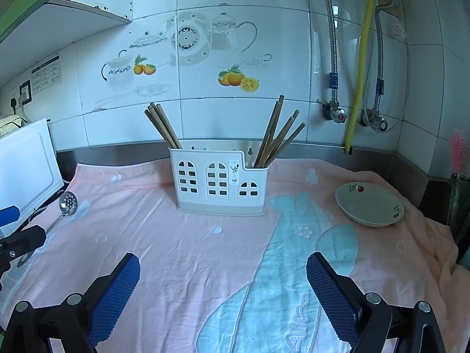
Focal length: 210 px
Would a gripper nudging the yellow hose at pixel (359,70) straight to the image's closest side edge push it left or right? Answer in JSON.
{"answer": "right"}
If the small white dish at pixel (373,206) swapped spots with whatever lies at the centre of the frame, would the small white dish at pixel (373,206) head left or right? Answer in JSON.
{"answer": "left"}
